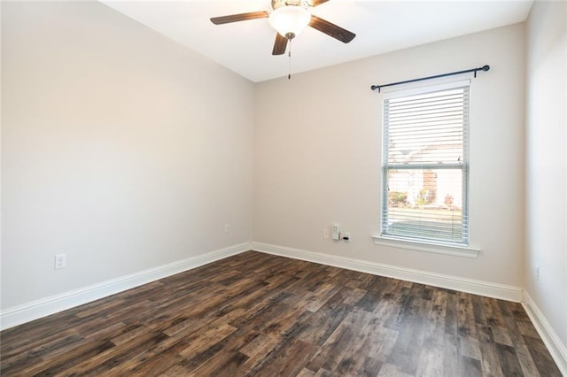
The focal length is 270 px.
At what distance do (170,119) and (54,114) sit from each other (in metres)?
1.09

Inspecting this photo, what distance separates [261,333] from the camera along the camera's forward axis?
1990mm

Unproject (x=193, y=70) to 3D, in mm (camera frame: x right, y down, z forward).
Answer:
(-1122, -1475, 3355)

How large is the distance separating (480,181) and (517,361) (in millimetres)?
1642

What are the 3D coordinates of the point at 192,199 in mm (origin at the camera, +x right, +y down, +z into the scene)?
(-1158, 141, 3432)

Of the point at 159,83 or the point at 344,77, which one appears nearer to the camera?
the point at 159,83

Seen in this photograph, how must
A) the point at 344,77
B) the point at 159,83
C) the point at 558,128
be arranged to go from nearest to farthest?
the point at 558,128, the point at 159,83, the point at 344,77

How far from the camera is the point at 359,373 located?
1.58 meters

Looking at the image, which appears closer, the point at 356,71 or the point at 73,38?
the point at 73,38

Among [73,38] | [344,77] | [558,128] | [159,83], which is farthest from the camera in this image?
[344,77]

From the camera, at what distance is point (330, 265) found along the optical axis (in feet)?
11.9

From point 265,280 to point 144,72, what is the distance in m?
2.61

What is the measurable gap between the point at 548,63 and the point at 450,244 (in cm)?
179

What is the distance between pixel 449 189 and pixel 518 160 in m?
0.63

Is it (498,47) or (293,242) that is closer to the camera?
(498,47)

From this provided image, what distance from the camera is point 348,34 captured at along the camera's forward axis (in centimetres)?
224

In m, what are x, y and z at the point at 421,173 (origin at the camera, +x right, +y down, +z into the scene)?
(1.58, -0.18, 3.08)

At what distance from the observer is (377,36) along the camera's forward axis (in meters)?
2.89

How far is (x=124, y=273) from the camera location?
2.74 m

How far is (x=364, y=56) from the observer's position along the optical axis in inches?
132

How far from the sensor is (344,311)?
2.34 m

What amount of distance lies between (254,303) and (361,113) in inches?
100

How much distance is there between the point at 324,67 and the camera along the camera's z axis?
12.1ft
